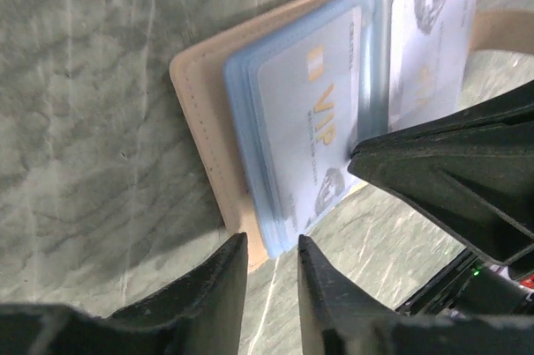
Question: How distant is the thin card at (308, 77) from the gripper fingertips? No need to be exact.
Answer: Around 6cm.

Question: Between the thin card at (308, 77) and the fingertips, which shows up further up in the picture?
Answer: The thin card at (308, 77).

